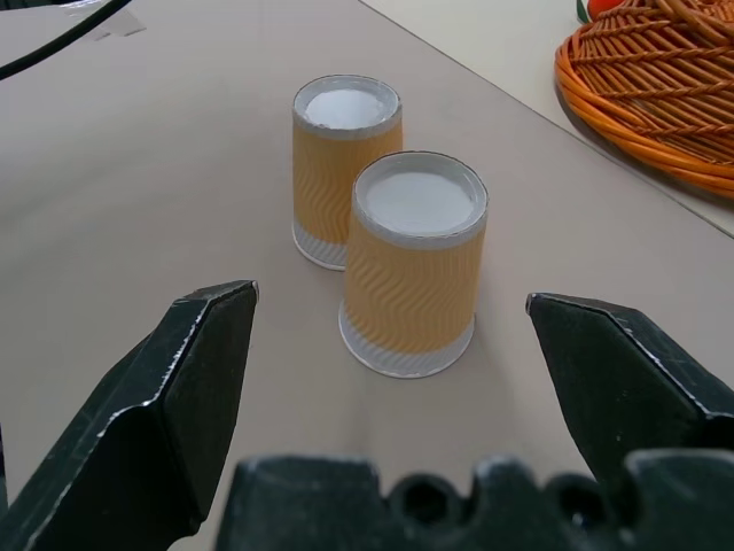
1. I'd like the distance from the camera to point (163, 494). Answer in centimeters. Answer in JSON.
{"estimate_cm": 6.3}
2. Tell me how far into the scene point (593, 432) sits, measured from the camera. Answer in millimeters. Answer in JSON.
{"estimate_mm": 78}
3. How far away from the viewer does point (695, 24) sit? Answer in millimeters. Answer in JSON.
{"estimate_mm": 280}
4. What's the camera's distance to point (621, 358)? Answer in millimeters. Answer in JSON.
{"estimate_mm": 70}
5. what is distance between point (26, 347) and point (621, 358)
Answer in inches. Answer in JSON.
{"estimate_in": 10.1}
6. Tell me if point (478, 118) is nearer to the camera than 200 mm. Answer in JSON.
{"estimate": false}
